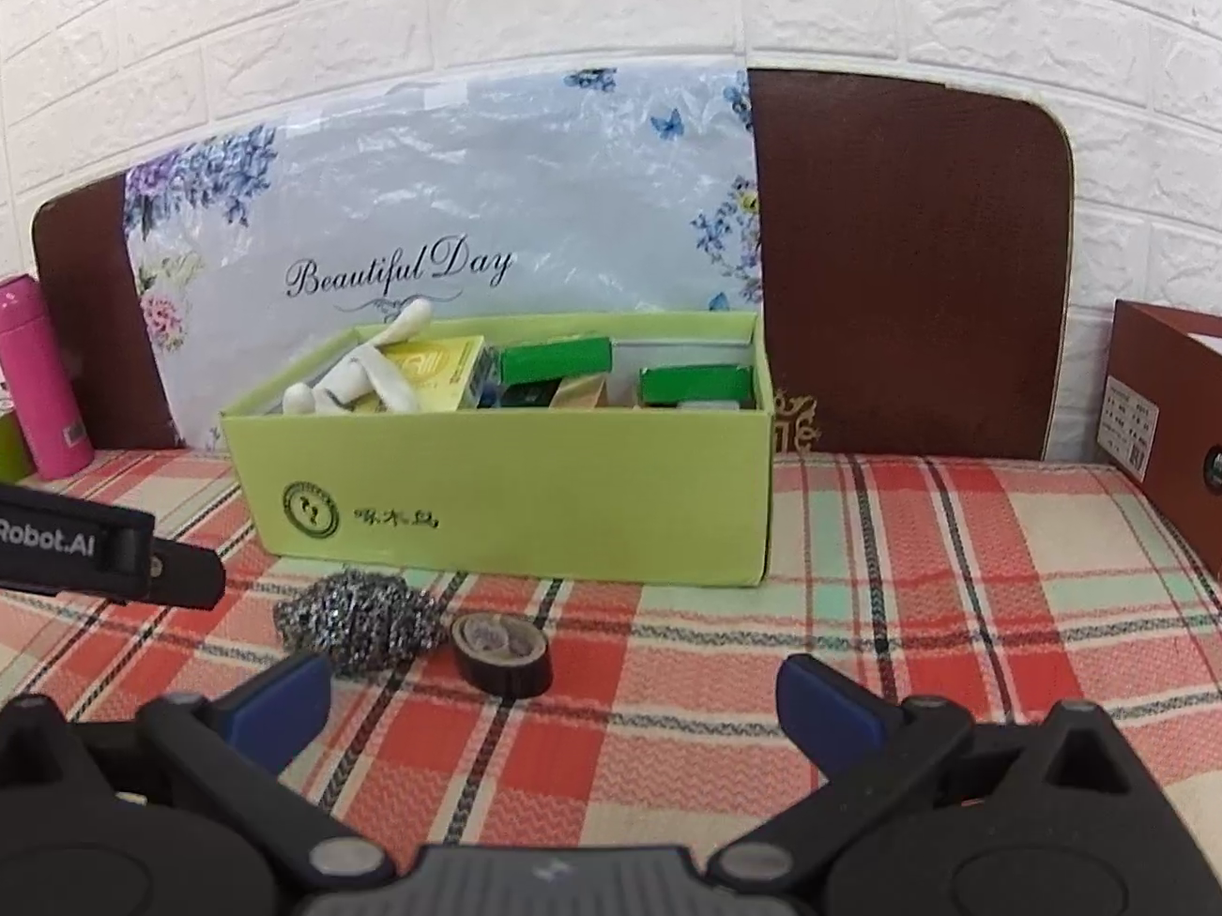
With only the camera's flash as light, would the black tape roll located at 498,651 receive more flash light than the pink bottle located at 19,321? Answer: Yes.
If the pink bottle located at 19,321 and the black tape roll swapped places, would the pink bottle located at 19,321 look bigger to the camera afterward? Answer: Yes.
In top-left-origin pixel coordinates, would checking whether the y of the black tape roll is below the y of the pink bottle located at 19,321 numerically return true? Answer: No.
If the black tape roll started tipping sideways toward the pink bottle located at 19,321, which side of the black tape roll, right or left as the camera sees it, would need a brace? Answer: Left.
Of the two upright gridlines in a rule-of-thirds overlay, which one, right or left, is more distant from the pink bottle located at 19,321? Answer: Right.
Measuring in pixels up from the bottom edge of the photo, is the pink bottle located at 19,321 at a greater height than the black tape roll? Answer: Yes.
